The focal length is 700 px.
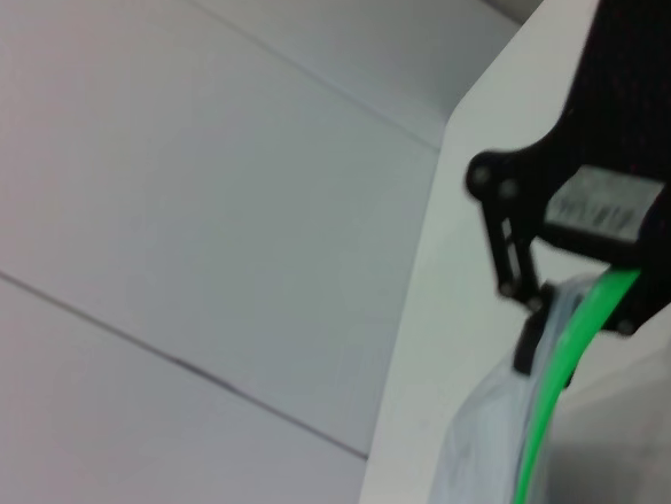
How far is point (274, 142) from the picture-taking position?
26.75 inches

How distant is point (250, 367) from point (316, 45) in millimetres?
365

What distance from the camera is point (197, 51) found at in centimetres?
68.9

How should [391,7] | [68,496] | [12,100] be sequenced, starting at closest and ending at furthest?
[68,496], [12,100], [391,7]

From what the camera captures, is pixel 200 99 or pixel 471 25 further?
pixel 471 25

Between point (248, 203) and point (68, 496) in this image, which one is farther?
point (248, 203)

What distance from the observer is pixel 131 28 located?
67.0cm

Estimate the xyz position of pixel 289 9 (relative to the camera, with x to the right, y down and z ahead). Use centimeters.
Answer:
(-4.9, -26.0, 75.6)

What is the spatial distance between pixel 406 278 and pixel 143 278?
247 mm

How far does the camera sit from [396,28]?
31.65 inches

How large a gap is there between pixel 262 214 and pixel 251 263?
2.06 inches

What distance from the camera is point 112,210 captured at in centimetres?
58.6

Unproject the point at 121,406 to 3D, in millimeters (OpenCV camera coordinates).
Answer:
(-159, 115, 518)

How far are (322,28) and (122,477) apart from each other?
1.649 feet

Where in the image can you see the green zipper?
(556, 384)

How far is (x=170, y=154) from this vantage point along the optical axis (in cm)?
63.0

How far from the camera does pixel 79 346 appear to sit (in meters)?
0.525

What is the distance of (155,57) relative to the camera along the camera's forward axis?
0.667 m
